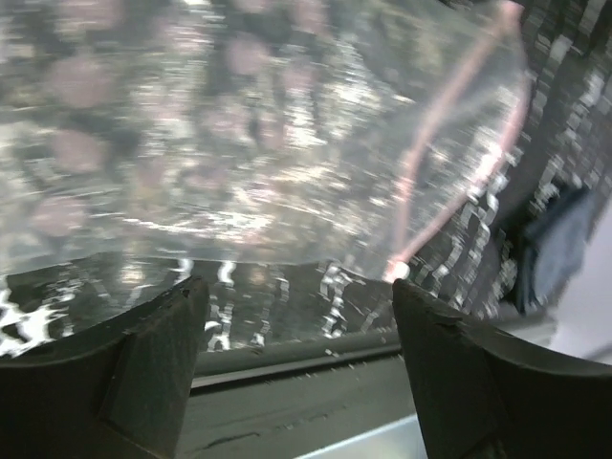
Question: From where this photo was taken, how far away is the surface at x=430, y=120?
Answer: 34.8 cm

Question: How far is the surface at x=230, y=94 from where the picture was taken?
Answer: 24.0 cm

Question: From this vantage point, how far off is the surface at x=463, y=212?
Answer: 43.4 cm

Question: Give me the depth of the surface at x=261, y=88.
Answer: 24.9 cm

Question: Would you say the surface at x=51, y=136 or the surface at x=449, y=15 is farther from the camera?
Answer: the surface at x=449, y=15

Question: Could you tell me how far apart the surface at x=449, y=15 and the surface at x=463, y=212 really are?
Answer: 21.0 cm

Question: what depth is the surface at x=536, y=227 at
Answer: 52.0 cm

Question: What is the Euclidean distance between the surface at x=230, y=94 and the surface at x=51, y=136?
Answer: 10.5 cm

